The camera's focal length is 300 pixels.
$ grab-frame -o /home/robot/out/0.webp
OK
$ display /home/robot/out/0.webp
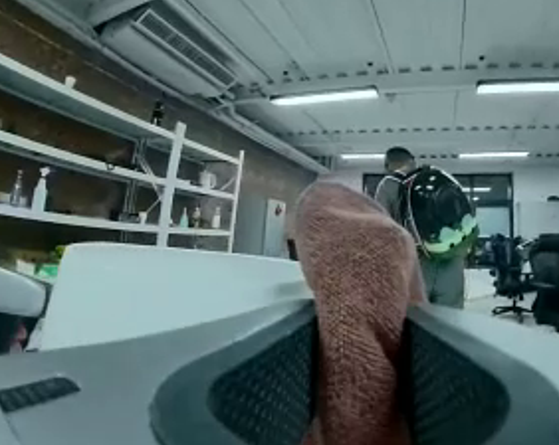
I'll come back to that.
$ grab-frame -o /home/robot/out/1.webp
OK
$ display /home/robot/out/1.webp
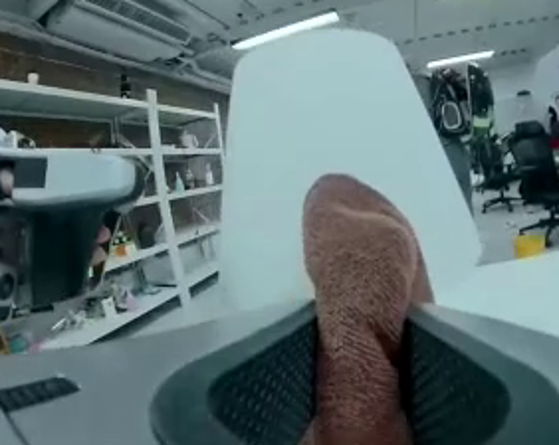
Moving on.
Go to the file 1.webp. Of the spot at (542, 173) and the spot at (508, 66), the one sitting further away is the spot at (508, 66).
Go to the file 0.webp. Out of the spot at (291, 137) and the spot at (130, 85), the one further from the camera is the spot at (291, 137).
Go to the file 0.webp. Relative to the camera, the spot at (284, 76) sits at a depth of 3.27 m.
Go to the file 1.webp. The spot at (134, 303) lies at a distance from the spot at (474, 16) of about 4.88 m.
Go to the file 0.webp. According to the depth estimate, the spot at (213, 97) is 3.71 m from the camera.
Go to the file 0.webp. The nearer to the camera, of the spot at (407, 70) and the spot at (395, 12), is the spot at (395, 12).
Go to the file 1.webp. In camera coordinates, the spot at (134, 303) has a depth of 2.34 m.
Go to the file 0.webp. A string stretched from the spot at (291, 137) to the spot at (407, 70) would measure 2.48 m.
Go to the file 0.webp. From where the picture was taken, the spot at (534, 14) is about 1.35 m away.
